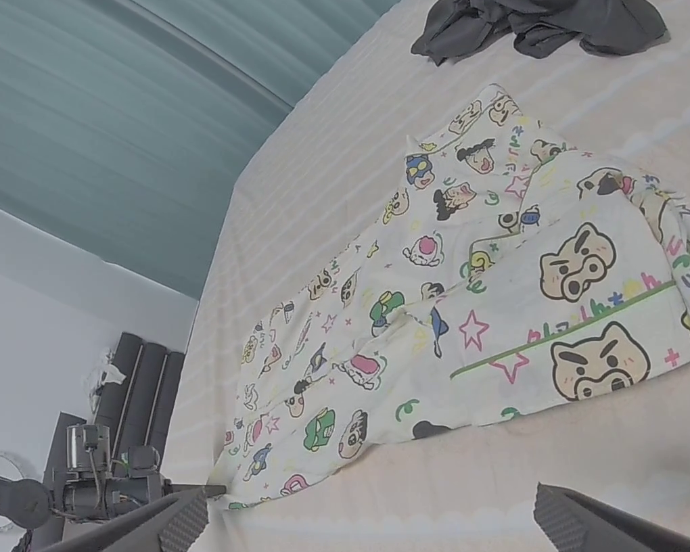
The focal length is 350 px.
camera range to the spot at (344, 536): 265 millimeters
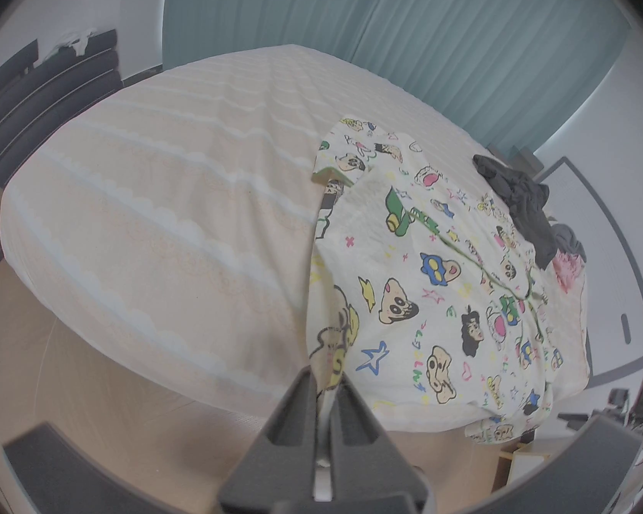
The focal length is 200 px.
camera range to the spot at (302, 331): 137 millimeters
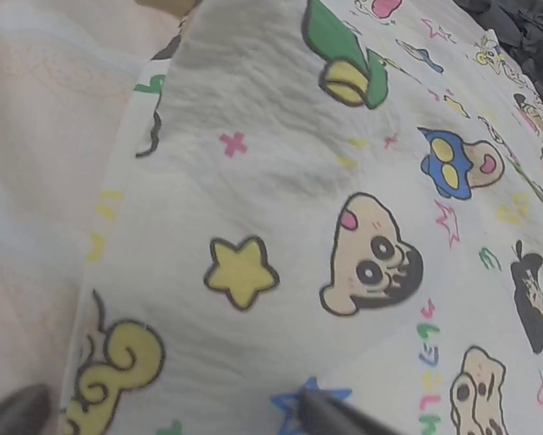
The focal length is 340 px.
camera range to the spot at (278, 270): 98 millimeters
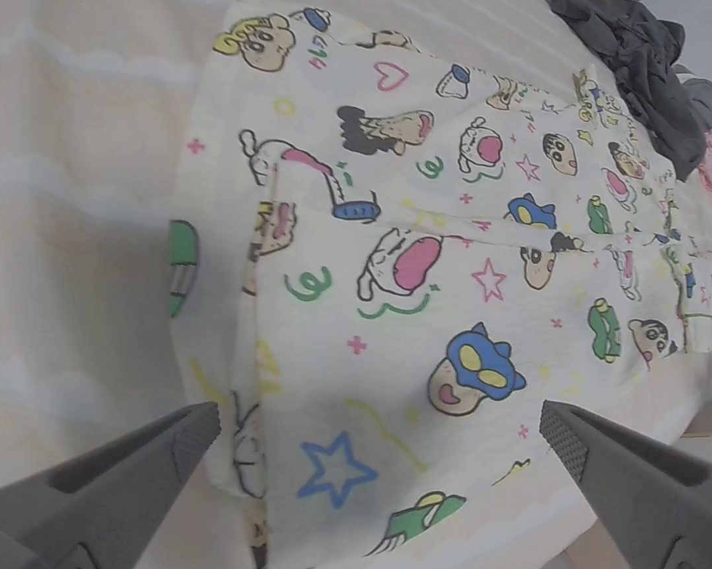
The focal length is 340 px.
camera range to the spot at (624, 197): 298 millimeters
